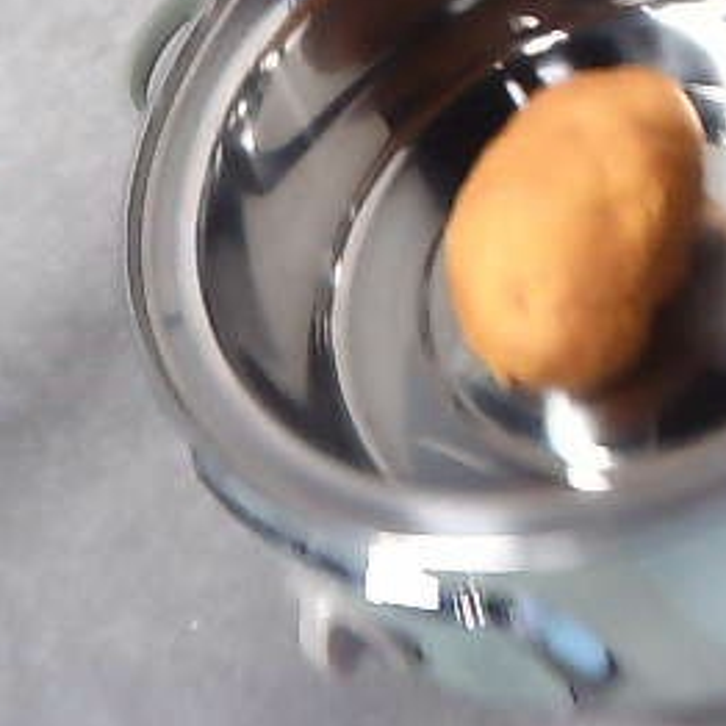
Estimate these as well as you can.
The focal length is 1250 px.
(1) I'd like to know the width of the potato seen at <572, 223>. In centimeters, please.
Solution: 6.6cm.
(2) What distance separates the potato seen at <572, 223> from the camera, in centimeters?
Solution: 32.2cm.
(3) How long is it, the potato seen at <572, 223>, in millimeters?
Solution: 92mm.
